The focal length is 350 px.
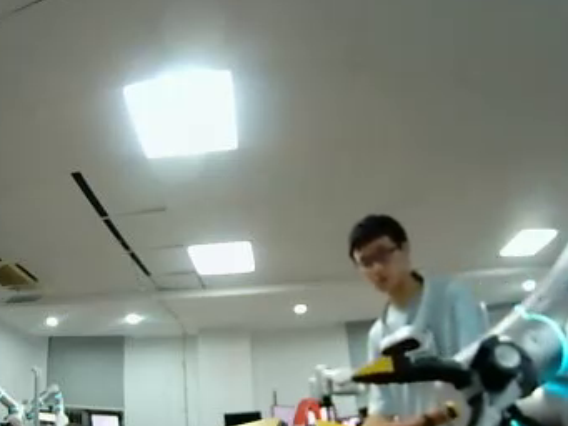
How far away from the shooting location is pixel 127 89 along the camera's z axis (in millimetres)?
1643

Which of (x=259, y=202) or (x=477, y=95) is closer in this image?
(x=477, y=95)

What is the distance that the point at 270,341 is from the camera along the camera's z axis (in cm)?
479.1

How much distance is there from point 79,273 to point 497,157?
4.137 metres

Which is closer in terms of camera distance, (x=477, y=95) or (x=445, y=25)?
(x=445, y=25)

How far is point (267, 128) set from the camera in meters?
2.114

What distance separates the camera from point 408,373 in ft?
1.117

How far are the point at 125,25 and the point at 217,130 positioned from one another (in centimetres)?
83.5

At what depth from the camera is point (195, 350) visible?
15.653ft

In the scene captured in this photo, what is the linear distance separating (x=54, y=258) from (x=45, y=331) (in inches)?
102.86

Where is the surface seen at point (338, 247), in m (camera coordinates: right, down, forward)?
(0.546, 0.336, 3.475)

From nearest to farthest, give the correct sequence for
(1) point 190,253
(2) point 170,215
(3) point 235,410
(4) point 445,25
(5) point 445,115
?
1. (4) point 445,25
2. (5) point 445,115
3. (2) point 170,215
4. (1) point 190,253
5. (3) point 235,410

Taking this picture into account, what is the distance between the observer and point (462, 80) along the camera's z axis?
5.937 feet

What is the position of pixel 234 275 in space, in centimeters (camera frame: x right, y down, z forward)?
(-55.1, 67.7, 380.5)

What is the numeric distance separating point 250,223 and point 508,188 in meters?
2.351

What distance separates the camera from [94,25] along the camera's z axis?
1339mm

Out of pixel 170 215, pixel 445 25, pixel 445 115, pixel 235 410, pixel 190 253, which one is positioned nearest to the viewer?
pixel 445 25

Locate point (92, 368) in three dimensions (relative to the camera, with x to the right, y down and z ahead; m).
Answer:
(-3.035, 2.282, 4.516)

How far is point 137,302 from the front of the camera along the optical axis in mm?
3894

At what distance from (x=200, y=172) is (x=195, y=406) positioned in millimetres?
3625

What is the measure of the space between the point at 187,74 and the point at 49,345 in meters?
5.372

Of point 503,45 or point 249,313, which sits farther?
point 249,313

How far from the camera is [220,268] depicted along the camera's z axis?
138.20 inches
